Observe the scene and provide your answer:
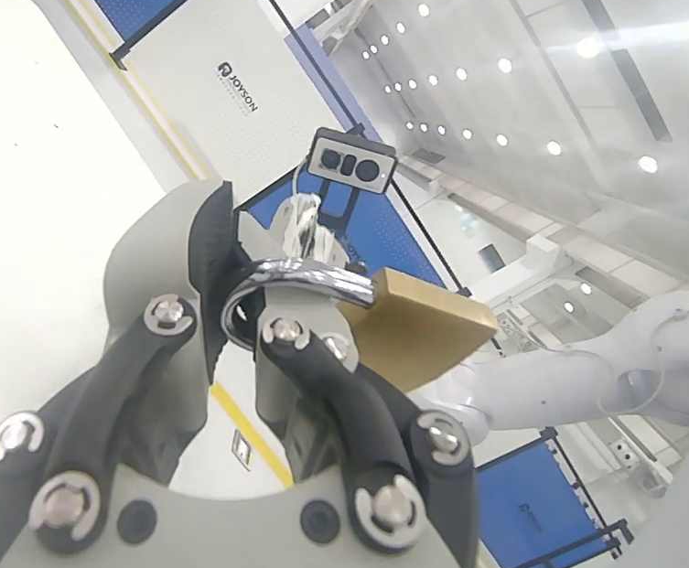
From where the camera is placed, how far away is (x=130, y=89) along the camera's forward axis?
2.695m

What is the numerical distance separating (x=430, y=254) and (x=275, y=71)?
1.817 metres

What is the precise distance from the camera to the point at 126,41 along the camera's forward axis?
8.634 ft

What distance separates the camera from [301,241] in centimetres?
23.5

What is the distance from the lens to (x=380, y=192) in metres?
0.355

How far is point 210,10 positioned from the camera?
8.647 ft

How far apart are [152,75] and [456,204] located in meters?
5.203

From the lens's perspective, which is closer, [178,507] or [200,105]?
[178,507]

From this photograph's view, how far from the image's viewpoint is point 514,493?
14.105 feet

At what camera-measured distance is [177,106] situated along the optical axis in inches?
112.86

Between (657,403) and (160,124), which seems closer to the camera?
(657,403)

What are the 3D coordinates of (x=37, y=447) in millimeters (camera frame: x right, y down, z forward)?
(-49, 27, 64)

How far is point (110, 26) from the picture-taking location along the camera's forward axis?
8.596 ft

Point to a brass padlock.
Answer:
[422,329]

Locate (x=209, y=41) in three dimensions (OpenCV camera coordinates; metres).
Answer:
(-0.893, -1.664, 2.711)

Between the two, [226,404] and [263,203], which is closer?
[226,404]

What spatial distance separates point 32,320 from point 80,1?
3.435m

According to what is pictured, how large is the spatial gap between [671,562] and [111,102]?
9.209 ft
